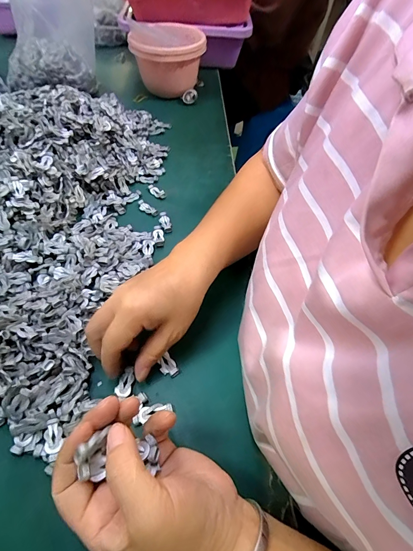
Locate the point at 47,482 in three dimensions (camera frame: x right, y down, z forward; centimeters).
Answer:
(-12.6, 16.3, 23.8)

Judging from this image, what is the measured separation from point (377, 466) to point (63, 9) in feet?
3.225

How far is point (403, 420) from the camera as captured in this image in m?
0.119

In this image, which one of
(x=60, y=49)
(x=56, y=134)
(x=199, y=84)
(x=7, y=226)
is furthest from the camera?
(x=199, y=84)

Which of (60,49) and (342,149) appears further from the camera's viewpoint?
(60,49)

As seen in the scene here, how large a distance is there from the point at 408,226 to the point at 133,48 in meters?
0.599

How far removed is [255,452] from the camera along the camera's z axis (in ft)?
0.845

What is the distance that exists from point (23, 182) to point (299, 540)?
1.441 ft

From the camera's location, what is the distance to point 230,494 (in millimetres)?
193

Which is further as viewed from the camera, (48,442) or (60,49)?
(60,49)

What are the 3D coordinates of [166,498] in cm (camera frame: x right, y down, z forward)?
(-2.1, 11.7, 15.9)

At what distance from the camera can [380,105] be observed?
181 mm

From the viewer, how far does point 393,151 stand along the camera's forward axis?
13.5cm

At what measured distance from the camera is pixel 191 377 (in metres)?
0.298

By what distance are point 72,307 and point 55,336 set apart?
0.123ft

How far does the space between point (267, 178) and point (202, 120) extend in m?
0.330

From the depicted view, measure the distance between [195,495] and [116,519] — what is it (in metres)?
0.047

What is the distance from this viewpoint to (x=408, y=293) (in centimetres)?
13.7

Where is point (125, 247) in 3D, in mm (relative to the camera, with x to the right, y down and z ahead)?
(-103, -36, 383)

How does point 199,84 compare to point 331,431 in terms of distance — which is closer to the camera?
point 331,431

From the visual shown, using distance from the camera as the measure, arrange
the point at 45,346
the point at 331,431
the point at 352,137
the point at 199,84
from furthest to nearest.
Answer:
the point at 199,84 → the point at 45,346 → the point at 352,137 → the point at 331,431

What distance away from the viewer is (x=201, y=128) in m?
0.579

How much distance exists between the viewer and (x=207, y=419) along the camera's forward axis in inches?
10.85
